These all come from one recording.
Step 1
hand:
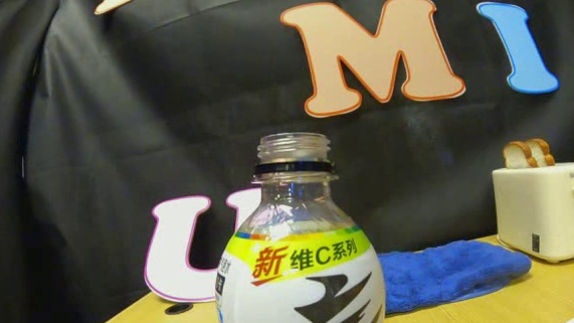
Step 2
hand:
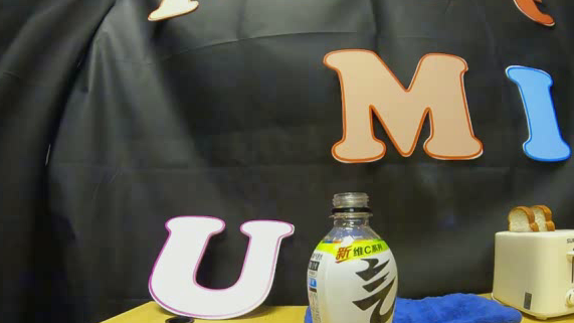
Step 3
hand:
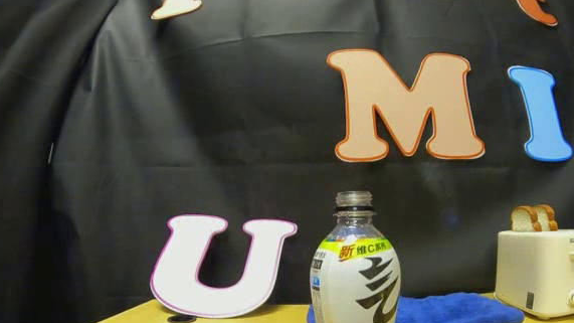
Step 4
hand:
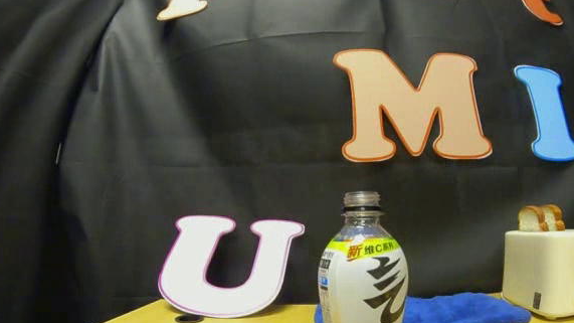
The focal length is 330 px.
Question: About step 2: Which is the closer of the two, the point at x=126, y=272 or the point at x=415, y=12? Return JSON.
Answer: {"answer": "point at x=126, y=272"}

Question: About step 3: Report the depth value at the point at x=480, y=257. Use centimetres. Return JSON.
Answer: {"answer_cm": 60.5}

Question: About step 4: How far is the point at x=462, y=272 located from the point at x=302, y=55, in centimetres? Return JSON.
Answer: {"answer_cm": 69.3}

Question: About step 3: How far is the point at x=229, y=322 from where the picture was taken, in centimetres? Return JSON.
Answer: {"answer_cm": 48.4}

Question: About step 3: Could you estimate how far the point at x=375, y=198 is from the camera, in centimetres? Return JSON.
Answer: {"answer_cm": 67.3}

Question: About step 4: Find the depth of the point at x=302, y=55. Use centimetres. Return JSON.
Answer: {"answer_cm": 76.8}

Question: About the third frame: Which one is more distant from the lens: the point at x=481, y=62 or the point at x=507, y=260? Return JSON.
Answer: {"answer": "point at x=481, y=62"}

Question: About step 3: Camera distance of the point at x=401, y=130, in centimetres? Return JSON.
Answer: {"answer_cm": 69.1}

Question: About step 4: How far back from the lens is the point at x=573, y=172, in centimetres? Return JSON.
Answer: {"answer_cm": 58.3}

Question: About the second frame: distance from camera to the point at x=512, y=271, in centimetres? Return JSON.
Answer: {"answer_cm": 45.4}

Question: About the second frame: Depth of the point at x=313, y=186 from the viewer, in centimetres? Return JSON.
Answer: {"answer_cm": 69.7}

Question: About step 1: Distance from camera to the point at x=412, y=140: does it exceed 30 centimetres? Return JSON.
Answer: {"answer": true}

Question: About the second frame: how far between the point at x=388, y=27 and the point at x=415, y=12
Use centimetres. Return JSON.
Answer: {"answer_cm": 12.6}

